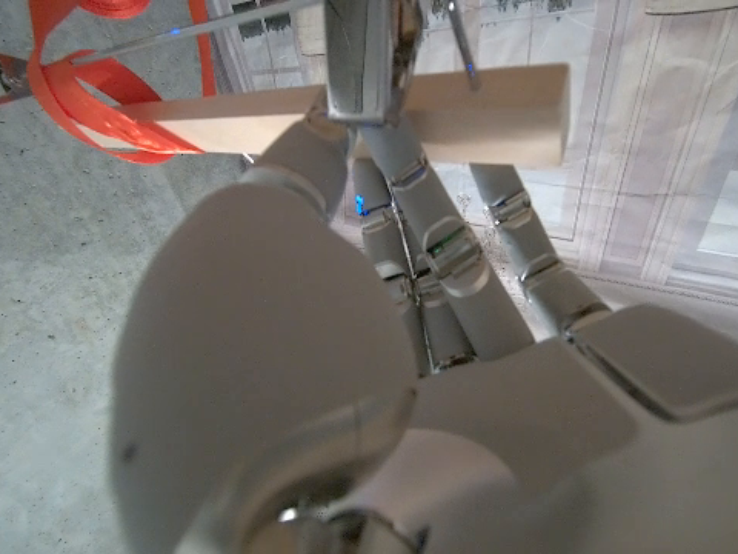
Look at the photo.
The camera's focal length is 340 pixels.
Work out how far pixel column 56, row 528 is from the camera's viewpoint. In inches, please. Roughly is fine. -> 34 in
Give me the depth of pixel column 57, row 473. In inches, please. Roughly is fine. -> 33 in
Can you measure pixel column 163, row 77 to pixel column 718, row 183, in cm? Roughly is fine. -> 109 cm
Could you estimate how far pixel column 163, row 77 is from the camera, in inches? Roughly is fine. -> 34 in
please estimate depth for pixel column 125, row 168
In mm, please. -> 821 mm
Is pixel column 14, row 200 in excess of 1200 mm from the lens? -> no
